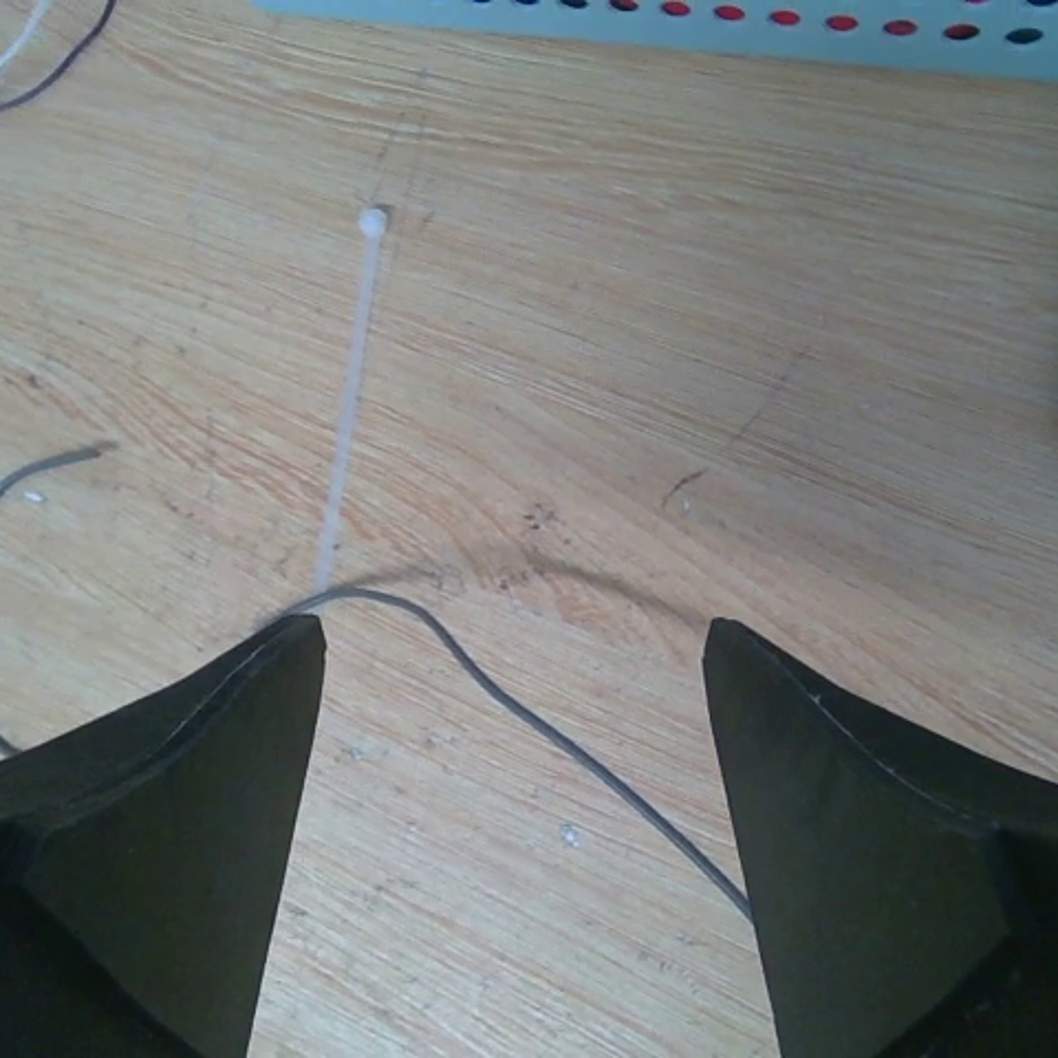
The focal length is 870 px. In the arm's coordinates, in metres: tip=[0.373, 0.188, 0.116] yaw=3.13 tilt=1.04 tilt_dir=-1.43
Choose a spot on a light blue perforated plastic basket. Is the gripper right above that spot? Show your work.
Light blue perforated plastic basket: at (1001, 38)
Spot straight below the gripper: (613, 646)
Gap right in the picture ≈ 0.107 m
Gap up in the picture ≈ 0.152 m
Picture right, in the arm's axes = (cos(yaw), sin(yaw)) = (cos(3.13), sin(3.13)) = (-1.000, 0.012)
Picture up, in the arm's axes = (-sin(yaw), cos(yaw)) = (-0.012, -1.000)
Move = gap right * picture right + gap up * picture up = 0.107 * (-1.000, 0.012) + 0.152 * (-0.012, -1.000) = (-0.109, -0.151) m
Target = tip + move = (0.373, 0.188) + (-0.109, -0.151) = (0.264, 0.037) m
Distance to move = sqrt((-0.109)^2 + (-0.151)^2) = 0.186 m
Lined up (within 0.02 m)? 0.186 >= 0.02, so no
